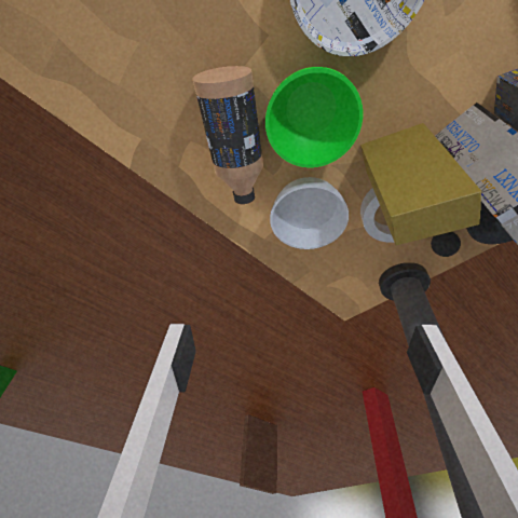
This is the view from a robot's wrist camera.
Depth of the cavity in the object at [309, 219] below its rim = 1.5 inches
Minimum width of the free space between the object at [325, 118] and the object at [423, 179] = 1.1 inches
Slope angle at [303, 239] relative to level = 77 deg
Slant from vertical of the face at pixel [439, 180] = 0 deg
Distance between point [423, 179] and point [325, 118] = 5.9 inches
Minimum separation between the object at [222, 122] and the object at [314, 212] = 1.1 inches
